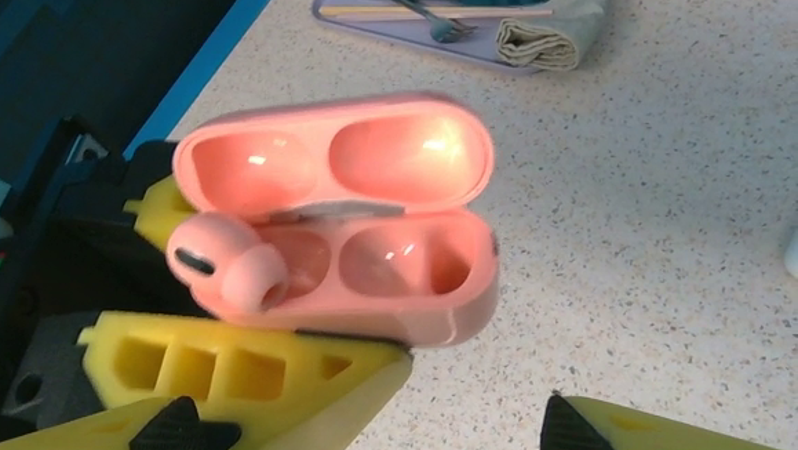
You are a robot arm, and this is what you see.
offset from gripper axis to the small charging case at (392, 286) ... right: 0.2 inches and up: 0.7 inches
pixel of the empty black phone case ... can't see any empty black phone case
